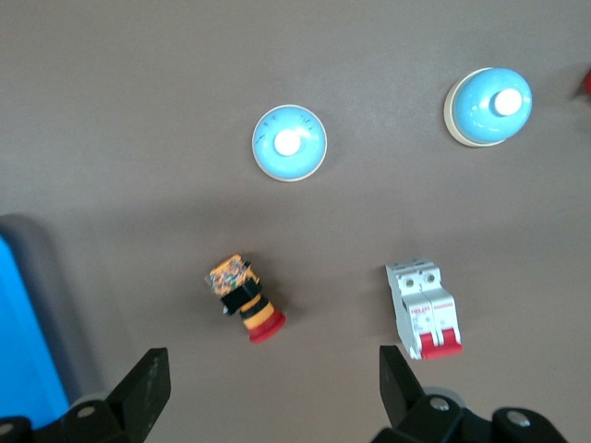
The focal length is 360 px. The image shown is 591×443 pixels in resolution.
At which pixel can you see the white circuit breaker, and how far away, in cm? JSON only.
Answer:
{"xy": [425, 309], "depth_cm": 27.7}

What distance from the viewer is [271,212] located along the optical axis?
327mm

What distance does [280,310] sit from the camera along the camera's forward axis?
13.51 inches

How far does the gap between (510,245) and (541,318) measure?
8.3 cm

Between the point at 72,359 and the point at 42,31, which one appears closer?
the point at 42,31

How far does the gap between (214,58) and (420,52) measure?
176mm

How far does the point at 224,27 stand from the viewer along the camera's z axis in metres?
0.299

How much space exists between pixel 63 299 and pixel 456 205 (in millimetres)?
383

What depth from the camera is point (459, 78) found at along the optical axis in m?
0.306

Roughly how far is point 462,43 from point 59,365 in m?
0.484

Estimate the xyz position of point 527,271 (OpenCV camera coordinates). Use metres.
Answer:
(0.218, 0.046, 0.335)

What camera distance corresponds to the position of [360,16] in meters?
0.298

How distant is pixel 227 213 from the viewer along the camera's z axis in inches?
12.89

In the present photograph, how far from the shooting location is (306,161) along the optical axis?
28.4 cm

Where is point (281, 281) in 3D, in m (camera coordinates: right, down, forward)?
(-0.015, 0.055, 0.338)

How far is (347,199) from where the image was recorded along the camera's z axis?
1.065 ft

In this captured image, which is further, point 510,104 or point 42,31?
point 42,31

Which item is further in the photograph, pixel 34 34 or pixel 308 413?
pixel 308 413
